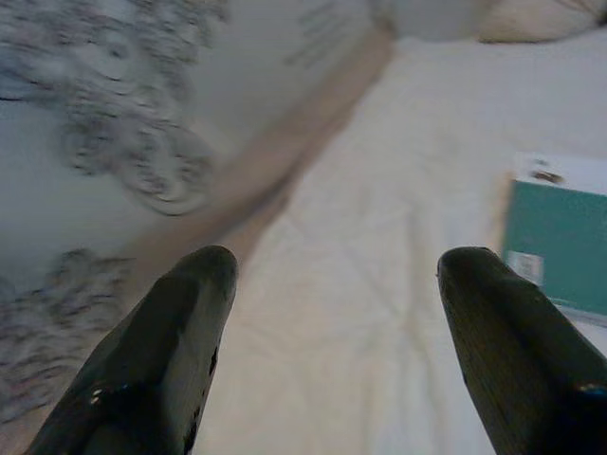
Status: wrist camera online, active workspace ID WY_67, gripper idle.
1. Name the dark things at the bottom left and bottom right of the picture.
gripper fingers
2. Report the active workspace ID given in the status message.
The active workspace ID is WY_67.
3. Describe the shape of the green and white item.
It looks flat and rectangular.
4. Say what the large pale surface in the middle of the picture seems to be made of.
It seems to be made of soft, slightly wrinkled fabric.
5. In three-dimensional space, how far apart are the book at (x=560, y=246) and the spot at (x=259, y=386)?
10.1 inches
